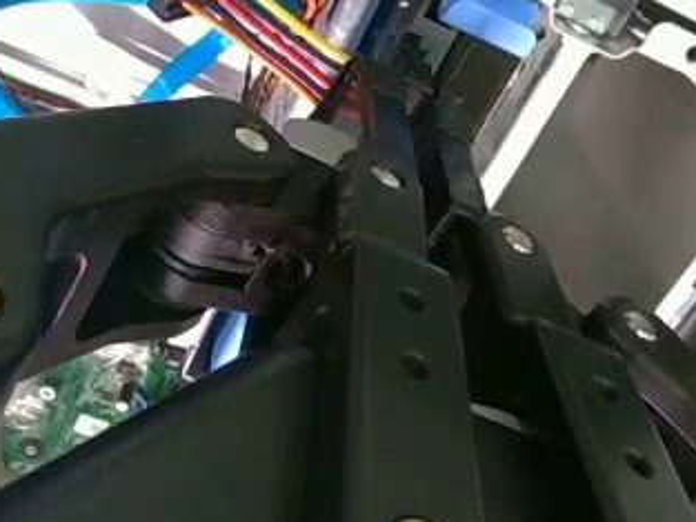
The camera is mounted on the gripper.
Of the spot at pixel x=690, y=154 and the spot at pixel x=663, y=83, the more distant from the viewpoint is the spot at pixel x=663, y=83.
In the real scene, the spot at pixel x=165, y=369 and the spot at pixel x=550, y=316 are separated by 11.1 inches, point to point.
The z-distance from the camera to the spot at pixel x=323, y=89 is 6.3 inches.
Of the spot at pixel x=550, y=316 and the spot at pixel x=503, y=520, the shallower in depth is the spot at pixel x=503, y=520.
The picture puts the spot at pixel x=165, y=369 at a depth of 14.7 inches.
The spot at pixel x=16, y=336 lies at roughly 2.8 inches from the camera.
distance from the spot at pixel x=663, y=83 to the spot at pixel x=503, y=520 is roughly 7.3 inches
